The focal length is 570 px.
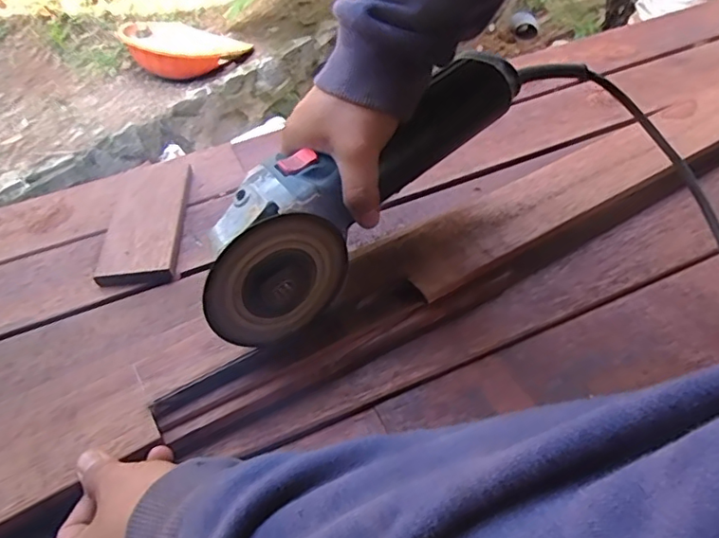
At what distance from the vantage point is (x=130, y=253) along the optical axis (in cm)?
50.2

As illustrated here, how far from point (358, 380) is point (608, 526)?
30.5 centimetres

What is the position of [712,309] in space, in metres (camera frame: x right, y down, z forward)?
(0.270, 0.031, 0.437)

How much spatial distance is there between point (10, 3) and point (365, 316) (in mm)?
2550

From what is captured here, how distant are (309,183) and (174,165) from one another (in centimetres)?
27.4

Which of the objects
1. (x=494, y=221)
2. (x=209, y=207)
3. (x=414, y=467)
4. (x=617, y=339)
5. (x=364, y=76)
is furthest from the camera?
(x=209, y=207)

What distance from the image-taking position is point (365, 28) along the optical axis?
13.99 inches

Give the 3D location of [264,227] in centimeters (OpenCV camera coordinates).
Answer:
(-5.8, -2.5, 34.9)

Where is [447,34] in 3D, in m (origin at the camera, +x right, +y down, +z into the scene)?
(0.057, -0.152, 0.371)

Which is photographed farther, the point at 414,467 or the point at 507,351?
the point at 507,351

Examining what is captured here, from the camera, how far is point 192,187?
1.900ft

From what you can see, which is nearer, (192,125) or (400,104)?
(400,104)

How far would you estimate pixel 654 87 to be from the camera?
666mm

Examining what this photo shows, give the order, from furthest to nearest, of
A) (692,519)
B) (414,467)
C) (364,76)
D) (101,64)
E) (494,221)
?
1. (101,64)
2. (494,221)
3. (364,76)
4. (414,467)
5. (692,519)

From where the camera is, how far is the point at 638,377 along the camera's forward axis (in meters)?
0.392

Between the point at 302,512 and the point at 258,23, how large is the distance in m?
2.505

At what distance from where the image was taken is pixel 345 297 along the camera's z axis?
1.390 feet

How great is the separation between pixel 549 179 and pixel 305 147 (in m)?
0.233

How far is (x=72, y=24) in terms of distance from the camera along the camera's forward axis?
230.8 cm

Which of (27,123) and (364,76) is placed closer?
(364,76)

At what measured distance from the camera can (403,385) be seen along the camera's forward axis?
410 mm

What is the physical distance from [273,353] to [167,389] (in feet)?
0.244

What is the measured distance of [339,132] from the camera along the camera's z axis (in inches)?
14.86
